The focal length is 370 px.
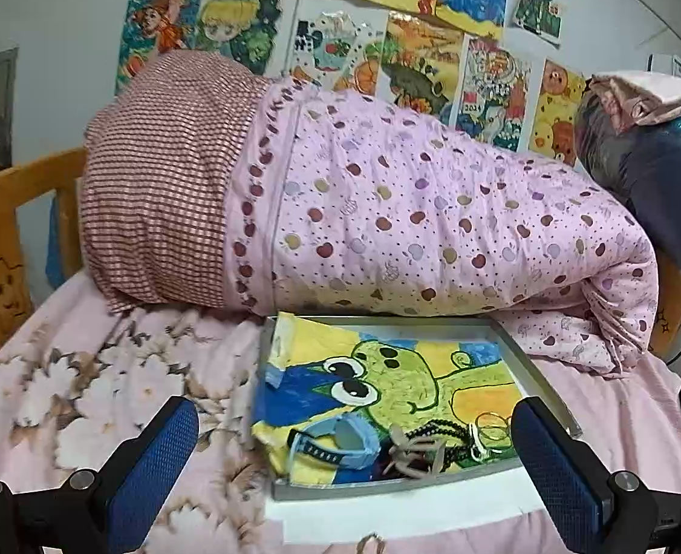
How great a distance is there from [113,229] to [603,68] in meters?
1.70

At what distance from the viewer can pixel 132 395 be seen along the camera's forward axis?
0.35m

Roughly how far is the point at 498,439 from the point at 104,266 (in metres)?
0.54

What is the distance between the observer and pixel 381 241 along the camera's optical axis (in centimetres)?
43.9

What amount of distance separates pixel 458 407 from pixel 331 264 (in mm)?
232

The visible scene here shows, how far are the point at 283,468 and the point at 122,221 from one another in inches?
13.96

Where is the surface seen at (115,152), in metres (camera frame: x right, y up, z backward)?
(-0.313, 0.176, -0.429)

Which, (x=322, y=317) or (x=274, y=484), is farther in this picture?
(x=322, y=317)

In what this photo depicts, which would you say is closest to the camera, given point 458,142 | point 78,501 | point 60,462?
point 78,501

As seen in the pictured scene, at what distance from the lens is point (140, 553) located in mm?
195

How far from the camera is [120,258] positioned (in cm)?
43.4

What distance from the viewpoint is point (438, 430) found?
37.4 cm

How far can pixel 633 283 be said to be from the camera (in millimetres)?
447

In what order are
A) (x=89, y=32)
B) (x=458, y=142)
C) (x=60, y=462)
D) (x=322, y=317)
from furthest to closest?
(x=89, y=32), (x=458, y=142), (x=322, y=317), (x=60, y=462)

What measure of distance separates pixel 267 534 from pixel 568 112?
153.4cm

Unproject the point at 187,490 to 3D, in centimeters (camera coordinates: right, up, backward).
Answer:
(-13.6, -18.4, -26.6)

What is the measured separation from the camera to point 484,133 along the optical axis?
113.4 centimetres

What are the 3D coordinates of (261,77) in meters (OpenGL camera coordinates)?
(-0.139, 0.349, -0.575)

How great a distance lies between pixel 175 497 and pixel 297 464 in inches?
4.50

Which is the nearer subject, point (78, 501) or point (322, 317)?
point (78, 501)

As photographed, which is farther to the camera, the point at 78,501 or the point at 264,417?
the point at 264,417

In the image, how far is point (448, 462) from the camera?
1.084 feet

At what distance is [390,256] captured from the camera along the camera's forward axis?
439mm
